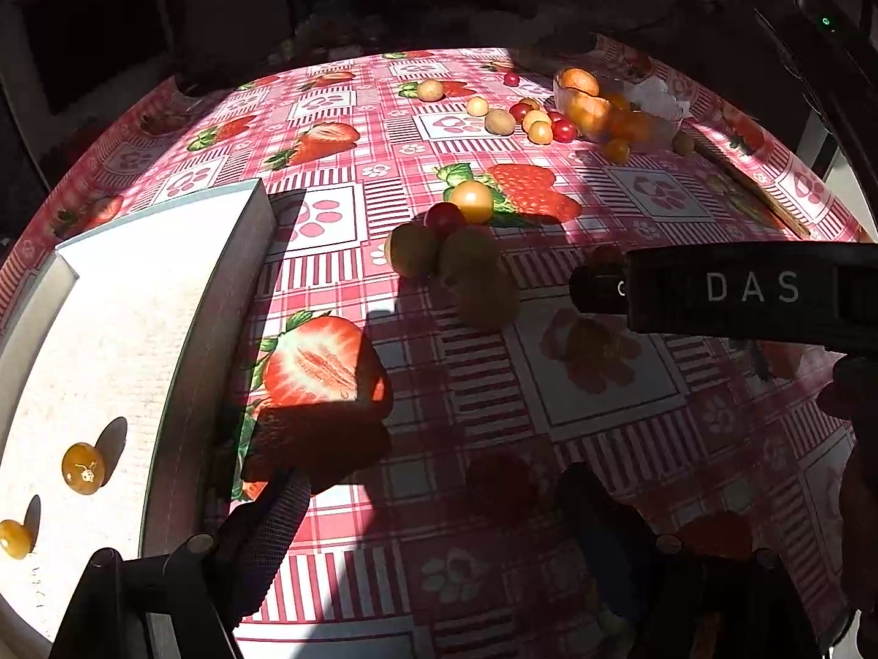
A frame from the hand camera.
Q1. Width across the round brown fruit seen at 412,245, please. (in millimetres) No need to be exact. Answer in JSON.
A1. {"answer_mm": 23}

Q2. Where along the depth axis is the round brown fruit seen at 412,245, counting from the camera (millimetres)? No need to be exact. Answer in JSON.
A2. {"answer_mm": 159}

Q3. At what distance from the camera does the red tomato seen at 442,217 appear (millimetres)? No need to be exact. Answer in JSON.
A3. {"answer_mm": 174}

